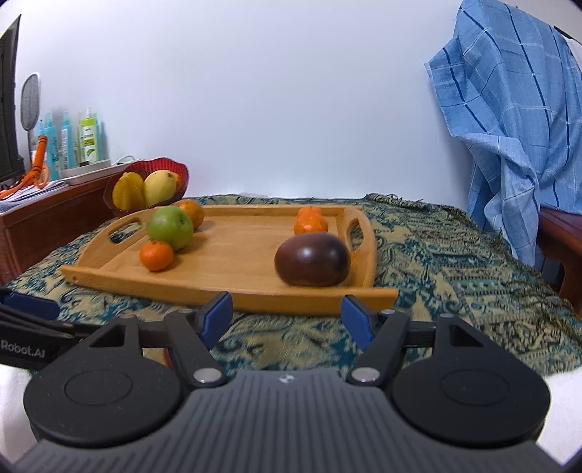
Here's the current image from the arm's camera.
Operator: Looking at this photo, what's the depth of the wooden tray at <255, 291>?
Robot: 217 millimeters
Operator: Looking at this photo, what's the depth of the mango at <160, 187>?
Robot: 524 millimeters
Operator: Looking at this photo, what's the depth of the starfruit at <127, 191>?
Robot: 490 millimeters
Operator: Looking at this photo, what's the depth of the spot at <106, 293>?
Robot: 253 millimeters
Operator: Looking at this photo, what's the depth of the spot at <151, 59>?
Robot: 657 millimeters
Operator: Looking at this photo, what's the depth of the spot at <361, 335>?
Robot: 100 millimeters
